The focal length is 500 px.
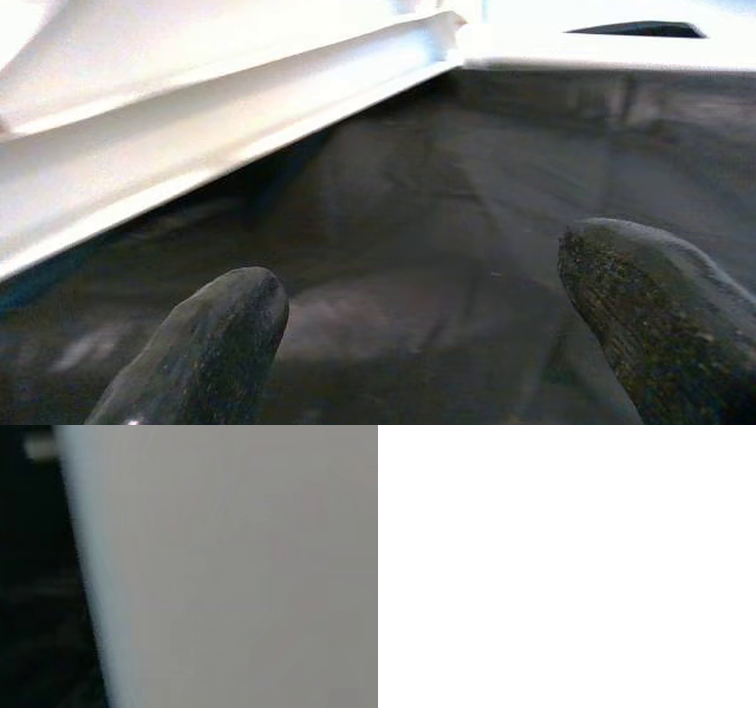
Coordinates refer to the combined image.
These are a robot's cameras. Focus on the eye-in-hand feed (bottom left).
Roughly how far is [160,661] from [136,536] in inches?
0.58

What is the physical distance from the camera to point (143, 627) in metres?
0.059

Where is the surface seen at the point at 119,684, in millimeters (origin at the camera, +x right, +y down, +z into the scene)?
(-9, 15, 62)

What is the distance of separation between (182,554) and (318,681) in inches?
0.86

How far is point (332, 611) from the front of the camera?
0.055 metres

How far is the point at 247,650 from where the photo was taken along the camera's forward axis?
5.6 cm

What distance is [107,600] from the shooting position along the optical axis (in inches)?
2.37

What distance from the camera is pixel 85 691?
0.228 feet

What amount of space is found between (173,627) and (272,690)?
1.4 cm

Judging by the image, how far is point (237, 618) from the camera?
0.056 m

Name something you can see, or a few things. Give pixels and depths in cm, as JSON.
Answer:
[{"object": "white panel", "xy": [273, 591], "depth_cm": 5.6}]

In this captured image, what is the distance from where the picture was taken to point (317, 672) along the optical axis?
56 millimetres

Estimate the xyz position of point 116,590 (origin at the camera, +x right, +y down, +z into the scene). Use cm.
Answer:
(-0.8, 0.3, 5.9)

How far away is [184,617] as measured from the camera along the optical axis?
0.057m
